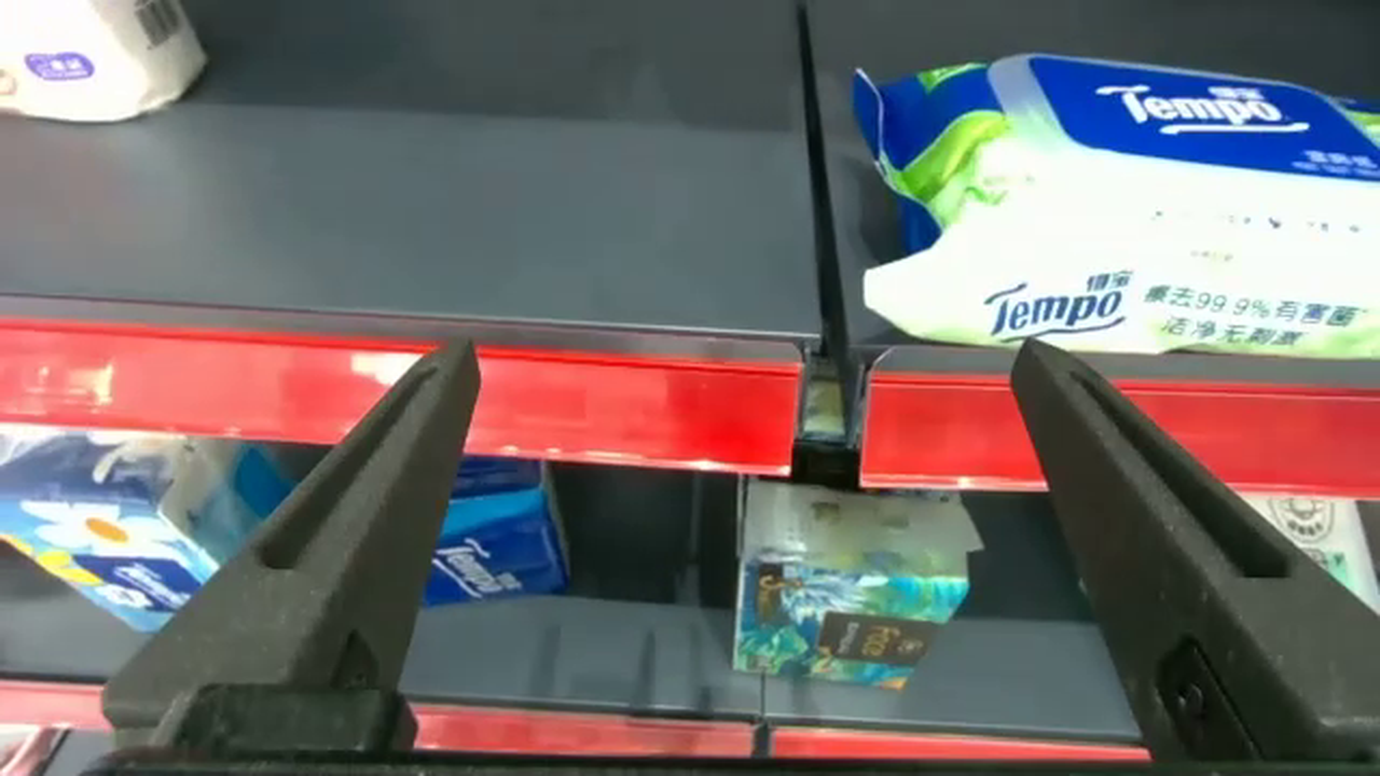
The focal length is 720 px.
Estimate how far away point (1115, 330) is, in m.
0.223
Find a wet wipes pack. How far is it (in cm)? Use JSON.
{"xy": [1122, 173], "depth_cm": 20.1}
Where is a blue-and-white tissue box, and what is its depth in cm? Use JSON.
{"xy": [87, 537], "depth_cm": 49.5}
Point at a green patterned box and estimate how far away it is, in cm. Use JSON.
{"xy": [842, 604], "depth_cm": 46.7}
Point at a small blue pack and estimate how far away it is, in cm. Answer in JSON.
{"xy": [486, 537], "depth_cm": 56.2}
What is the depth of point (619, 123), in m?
0.339
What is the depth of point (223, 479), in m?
0.517
